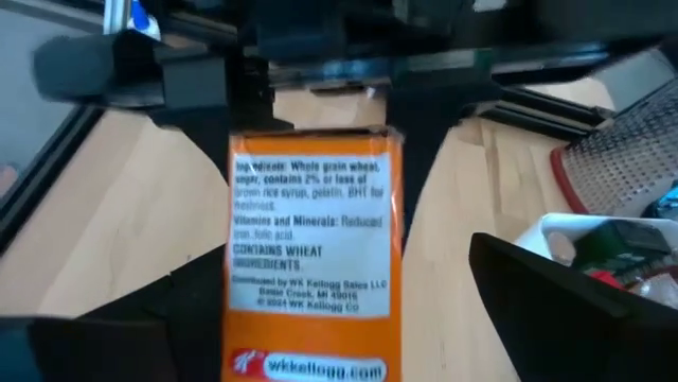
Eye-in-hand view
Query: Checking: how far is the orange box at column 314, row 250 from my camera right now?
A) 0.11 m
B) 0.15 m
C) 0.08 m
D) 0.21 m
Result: C) 0.08 m
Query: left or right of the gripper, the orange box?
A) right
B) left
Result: B) left
